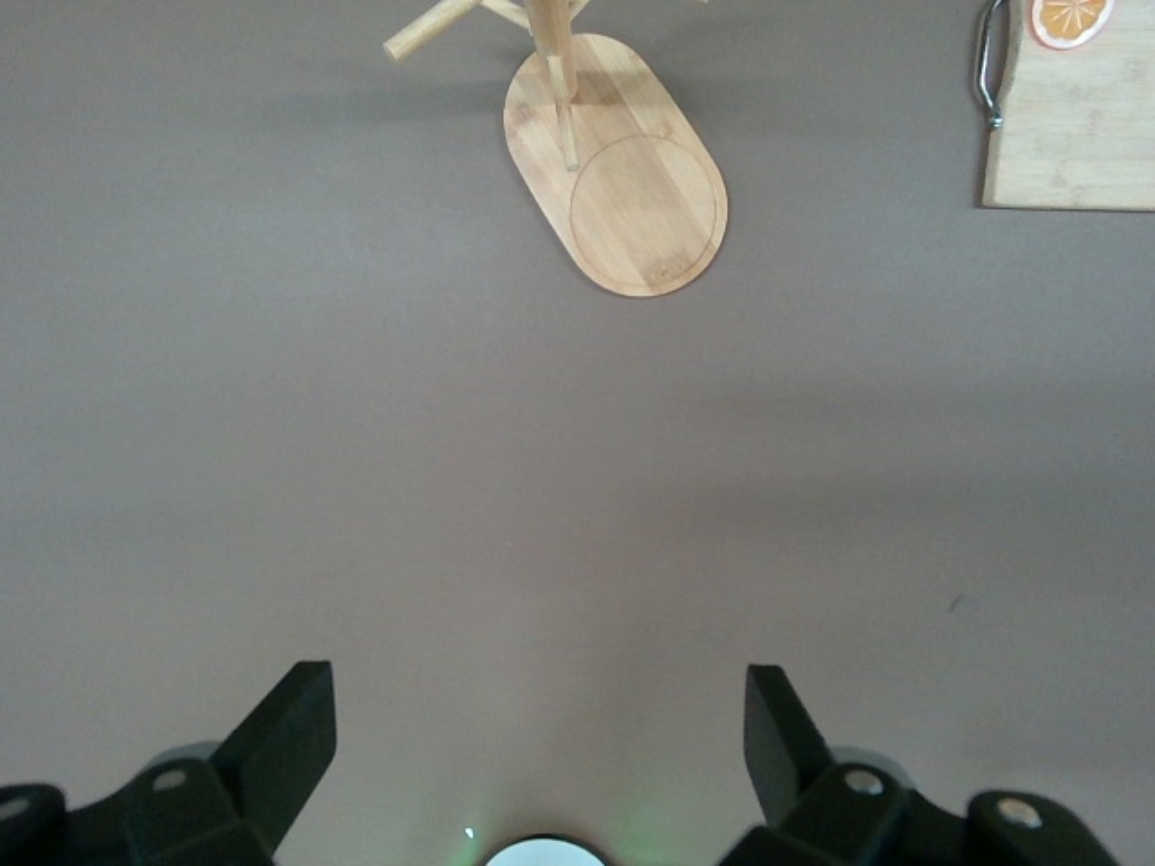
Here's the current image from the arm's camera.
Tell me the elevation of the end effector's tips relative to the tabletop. The drop is 45.8 centimetres.
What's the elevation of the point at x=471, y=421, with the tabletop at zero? Its height is 0.0 centimetres.
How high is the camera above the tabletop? The camera is at 60.7 centimetres.
